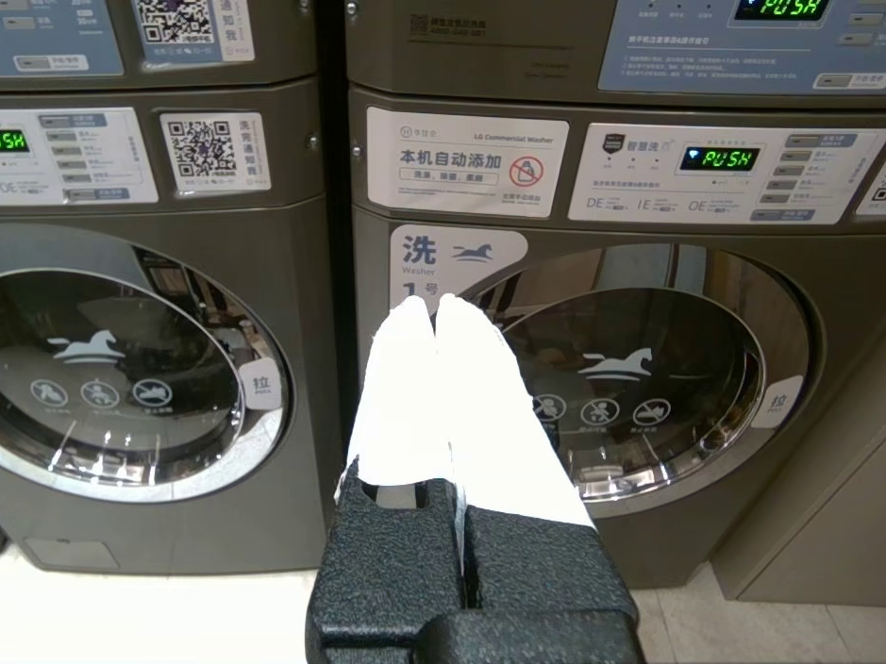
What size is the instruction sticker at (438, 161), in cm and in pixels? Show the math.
Actual size ≈ 19.5 cm
Opposite edges: (367, 156), (560, 170)
Size in pixels = √((560 - 367)² + (170 - 156)²) = 194 px
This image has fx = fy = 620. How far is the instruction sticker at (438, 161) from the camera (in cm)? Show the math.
Distance from the camera = focal length · actual size / size in pixels = 620 · 19.5 / 194 = 62.3 cm
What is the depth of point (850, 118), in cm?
57.1
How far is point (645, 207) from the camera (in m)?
0.64
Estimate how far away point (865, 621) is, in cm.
124.8
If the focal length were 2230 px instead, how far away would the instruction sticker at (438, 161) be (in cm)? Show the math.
Distance from the camera = focal length · actual size / size in pixels = 2230 · 19.5 / 194 = 224.1 cm
